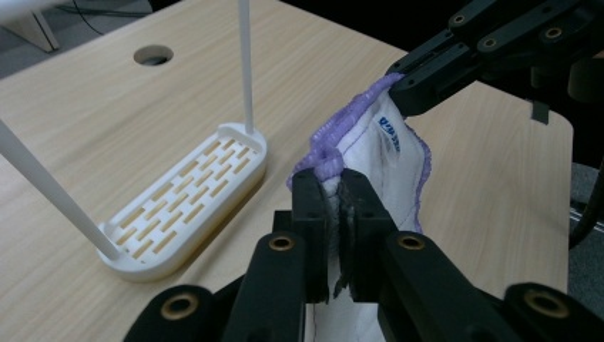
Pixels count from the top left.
- From point (128, 59), how far is point (204, 204) in meters?
- 0.256 m
- From point (143, 120), how far is point (198, 158) in meters?
- 0.093 m
- From point (46, 200), how far is point (429, 52) in meters?
- 0.315 m
- how far away is point (204, 204) from the camera in this shot
Report lengths in meters.
- 0.263 m
- If I'm looking through this camera, how far away is point (143, 120) in meters?
- 0.331 m
- Estimate the camera's range to point (429, 52). Report lengths in meters.
- 0.163 m
- Check which of point (128, 59) and point (46, 200) is farther from the camera.
- Point (128, 59)
